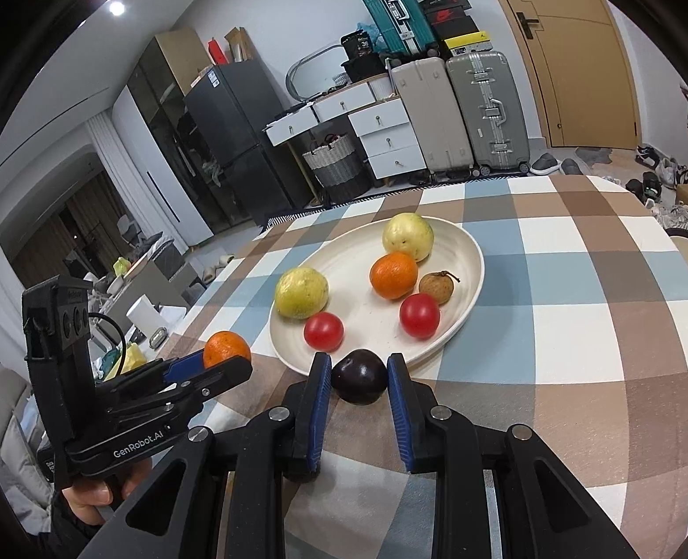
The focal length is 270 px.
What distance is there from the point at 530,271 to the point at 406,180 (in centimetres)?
202.3

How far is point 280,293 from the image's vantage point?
25.6cm

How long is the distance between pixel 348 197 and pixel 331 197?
0.166 m

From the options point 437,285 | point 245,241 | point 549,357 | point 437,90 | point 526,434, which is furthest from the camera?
point 245,241

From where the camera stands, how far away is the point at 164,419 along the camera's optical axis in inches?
5.18

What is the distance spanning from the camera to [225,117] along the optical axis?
2.074 m

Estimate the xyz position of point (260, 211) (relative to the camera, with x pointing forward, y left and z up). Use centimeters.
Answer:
(268.6, 88.2, 72.1)

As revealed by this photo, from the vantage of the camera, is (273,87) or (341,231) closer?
(341,231)

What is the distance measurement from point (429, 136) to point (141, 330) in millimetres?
2077

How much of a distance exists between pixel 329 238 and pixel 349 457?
1.080ft

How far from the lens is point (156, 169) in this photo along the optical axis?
305.1 centimetres

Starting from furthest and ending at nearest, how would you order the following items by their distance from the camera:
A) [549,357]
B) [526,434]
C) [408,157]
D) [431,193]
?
[408,157], [431,193], [549,357], [526,434]

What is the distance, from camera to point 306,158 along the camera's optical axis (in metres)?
2.161

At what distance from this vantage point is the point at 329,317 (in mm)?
224

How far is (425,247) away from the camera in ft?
0.814

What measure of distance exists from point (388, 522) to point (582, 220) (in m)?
0.337

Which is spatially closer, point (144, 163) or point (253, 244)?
point (253, 244)

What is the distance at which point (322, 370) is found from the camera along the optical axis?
104mm

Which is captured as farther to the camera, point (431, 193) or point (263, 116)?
point (263, 116)

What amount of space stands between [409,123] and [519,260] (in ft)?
6.333

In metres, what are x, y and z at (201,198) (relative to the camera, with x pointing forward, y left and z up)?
(3.138, 1.902, 1.093)

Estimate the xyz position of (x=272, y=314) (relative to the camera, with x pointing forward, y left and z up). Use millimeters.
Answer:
(269, 73, -35)

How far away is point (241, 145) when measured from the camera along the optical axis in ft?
7.333
